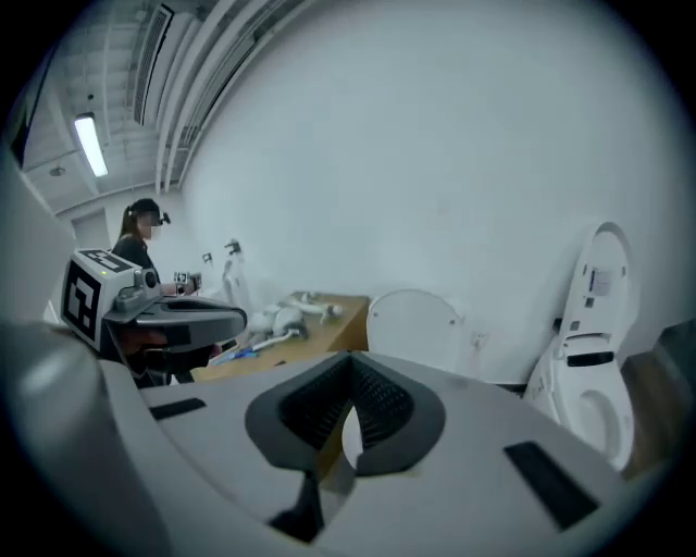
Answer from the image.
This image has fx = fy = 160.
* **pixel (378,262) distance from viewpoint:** 79.8 cm
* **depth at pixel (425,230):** 63.7 cm
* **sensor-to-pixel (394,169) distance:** 60.1 cm
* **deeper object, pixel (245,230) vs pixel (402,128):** Pixel (245,230)
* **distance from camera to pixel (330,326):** 71.1 cm
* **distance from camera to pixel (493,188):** 45.0 cm
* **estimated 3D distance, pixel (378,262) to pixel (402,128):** 60.4 cm
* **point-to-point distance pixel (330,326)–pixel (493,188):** 86.7 cm
